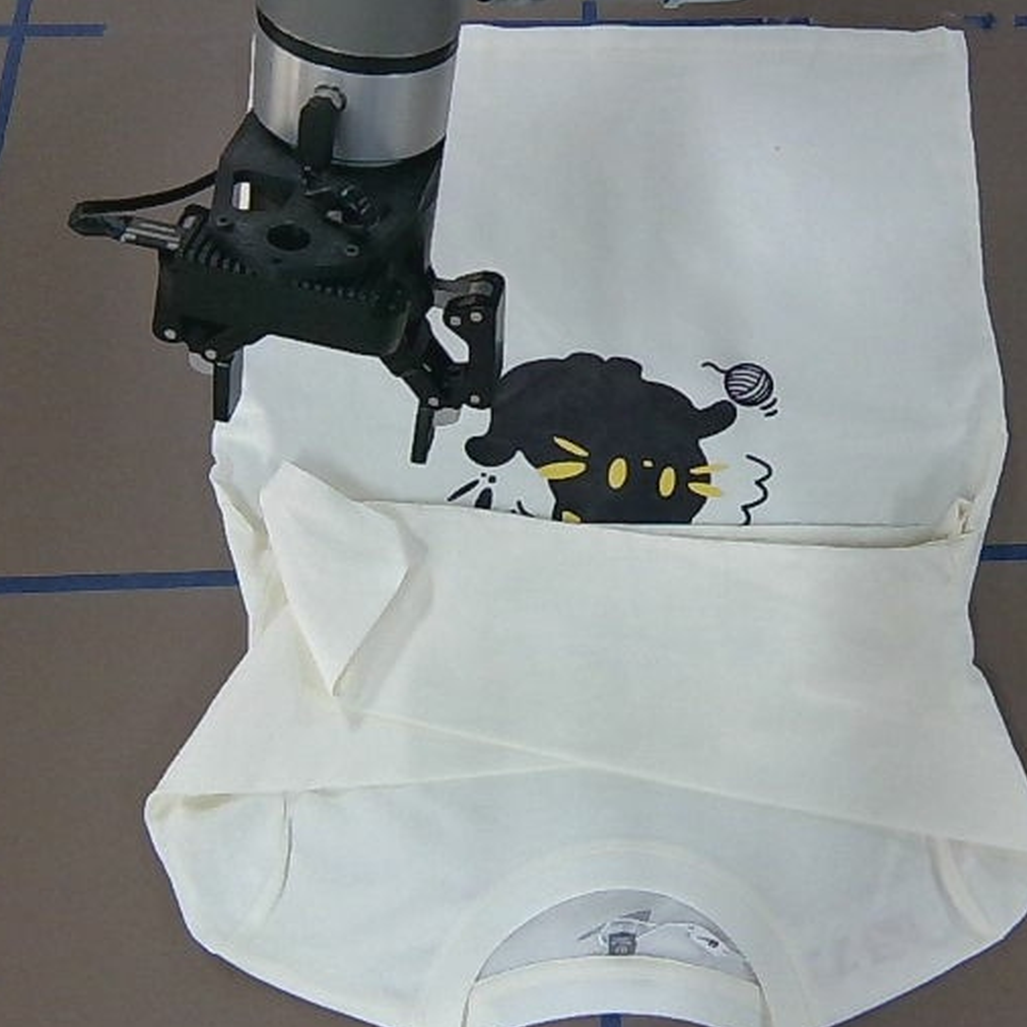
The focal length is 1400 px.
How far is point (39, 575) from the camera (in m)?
0.815
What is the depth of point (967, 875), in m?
0.759
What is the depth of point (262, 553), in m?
0.813
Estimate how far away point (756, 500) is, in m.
0.852
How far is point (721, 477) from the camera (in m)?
0.851
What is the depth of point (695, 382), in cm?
87.9
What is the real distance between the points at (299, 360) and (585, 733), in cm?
29.6
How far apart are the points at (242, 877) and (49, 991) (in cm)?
10.8
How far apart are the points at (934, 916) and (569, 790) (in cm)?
20.9
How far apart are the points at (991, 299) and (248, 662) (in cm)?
51.0
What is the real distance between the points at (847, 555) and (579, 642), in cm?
16.4
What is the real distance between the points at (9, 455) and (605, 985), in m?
0.471
